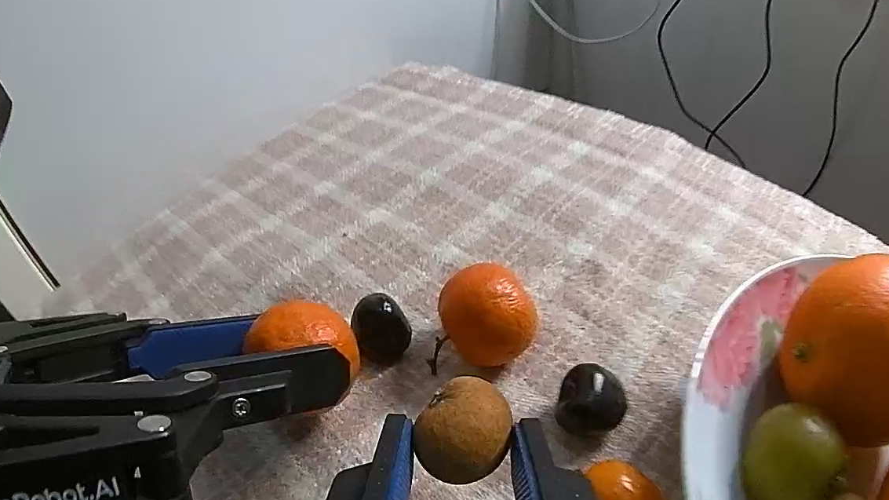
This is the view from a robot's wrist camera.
**Question:** ok so the flowered plate and the green fruit seen at (x=796, y=452), which one is further away from the camera in this shot
Use a full sentence.
**Answer:** Of the flowered plate and the green fruit seen at (x=796, y=452), the one farther from the camera is the flowered plate.

**Question:** Roughly how far is the brown kiwi-like fruit seen at (x=464, y=428) from the flowered plate seen at (x=734, y=381) in the actual scene? No need to be exact. Use a full sentence.
**Answer:** The estimated distance from the flowered plate seen at (x=734, y=381) to the brown kiwi-like fruit seen at (x=464, y=428) is 9 cm.

**Question:** How wide do my fingers need to spread to hold the brown kiwi-like fruit seen at (x=464, y=428)? No need to be exact. Use a full sentence.
**Answer:** The true width of the brown kiwi-like fruit seen at (x=464, y=428) is 3 cm.

**Question:** What's the camera's distance to the small orange fruit seen at (x=621, y=487)? No need to be exact. Use a full sentence.
**Answer:** The distance from the camera to the small orange fruit seen at (x=621, y=487) is 12 cm.

